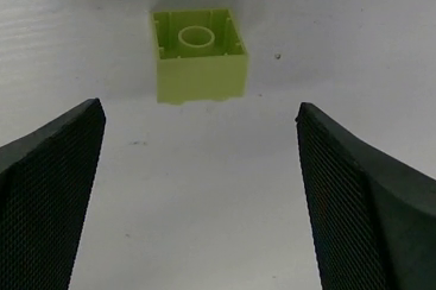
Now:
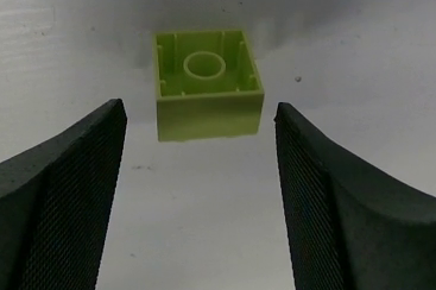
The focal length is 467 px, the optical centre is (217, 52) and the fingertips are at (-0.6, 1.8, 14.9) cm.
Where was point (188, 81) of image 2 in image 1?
[182, 48]
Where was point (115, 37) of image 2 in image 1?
[118, 13]
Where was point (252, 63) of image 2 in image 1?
[238, 34]
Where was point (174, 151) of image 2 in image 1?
[168, 125]
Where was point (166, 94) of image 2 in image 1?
[165, 58]
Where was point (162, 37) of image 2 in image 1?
[158, 14]
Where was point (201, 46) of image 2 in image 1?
[192, 22]
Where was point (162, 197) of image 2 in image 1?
[155, 174]
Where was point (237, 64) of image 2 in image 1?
[224, 35]
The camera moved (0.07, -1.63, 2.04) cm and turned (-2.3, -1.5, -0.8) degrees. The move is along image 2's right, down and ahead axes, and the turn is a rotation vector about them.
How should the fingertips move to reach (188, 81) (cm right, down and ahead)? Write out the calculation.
Match in image 1: (182, 48)
Lens distortion: small
Without the rotation = (182, 48) rotated by (2.3, 1.5, 0.8) degrees = (194, 29)
Parallax in y = 29 - 81 = -52 px
Pixels from centre = 29 - 52 = -23 px
Depth = (focal length * move down - pixels from centre * move ahead) / parallax = (467 * (-1.63) - (-23) * 2.04) / (-52) = (-761.21 - (-46.92)) / (-52) = -714.29 / (-52) = 13.7 cm
Right of the camera = (x - centre x) * depth / focal length = (188 - 217) * 13.7 / 467 = -0.9 cm
Down from the camera = (y - centre y) * depth / focal length = (81 - 52) * 13.7 / 467 = 0.9 cm
From the fingertips = (right, down, depth) - fingertips = (-0.9, 0.9, 13.7) - (-0.6, 1.8, 14.9) = (-0.3, -0.9, -1.2) cm
Is that point where the fingertips would close? maybe
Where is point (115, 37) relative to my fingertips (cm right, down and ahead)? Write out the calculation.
Match in image 1: (118, 13)
Lens distortion: small
Without the rotation = (118, 13) rotated by (2.3, 1.5, 0.8) degrees = (131, -7)
Parallax in y = -7 - 37 = -44 px
Pixels from centre = -7 - 52 = -59 px
Depth = (focal length * move down - pixels from centre * move ahead) / parallax = (467 * (-1.63) - (-59) * 2.04) / (-44) = (-761.21 - (-120.36)) / (-44) = -640.85 / (-44) = 14.6 cm
Right of the camera = (x - centre x) * depth / focal length = (115 - 217) * 14.6 / 467 = -3.2 cm
Down from the camera = (y - centre y) * depth / focal length = (37 - 52) * 14.6 / 467 = -0.5 cm
From the fingertips = (right, down, depth) - fingertips = (-3.2, -0.5, 14.6) - (-0.6, 1.8, 14.9) = (-2.6, -2.3, -0.3) cm
Is that point where the fingertips would close? maybe
